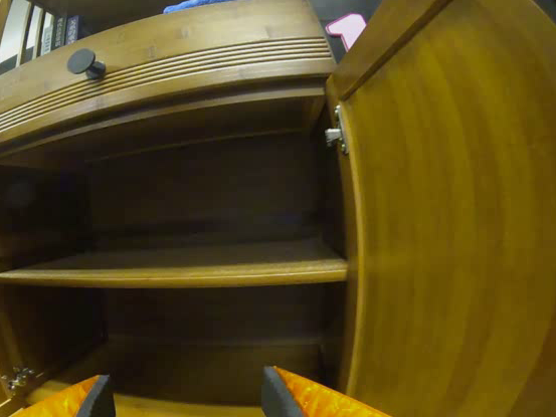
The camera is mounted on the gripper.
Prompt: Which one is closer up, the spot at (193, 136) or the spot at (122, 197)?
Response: the spot at (193, 136)

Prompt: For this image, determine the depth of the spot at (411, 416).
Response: 13.2 centimetres

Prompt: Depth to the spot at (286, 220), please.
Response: 58.3 centimetres

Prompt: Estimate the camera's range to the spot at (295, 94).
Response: 29.2 centimetres

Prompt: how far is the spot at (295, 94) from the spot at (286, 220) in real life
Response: 32.5 centimetres

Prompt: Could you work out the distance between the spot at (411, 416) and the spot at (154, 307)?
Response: 58.8 centimetres

